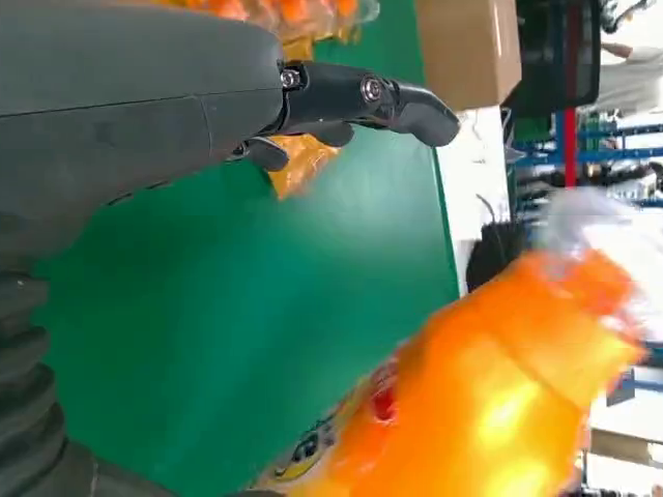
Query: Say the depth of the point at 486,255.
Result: 98.3 centimetres or so.
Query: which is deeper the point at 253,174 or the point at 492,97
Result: The point at 492,97 is further away.
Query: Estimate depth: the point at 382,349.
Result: The depth is 62.0 centimetres.
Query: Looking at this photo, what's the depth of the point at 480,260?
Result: 98.7 centimetres, roughly.
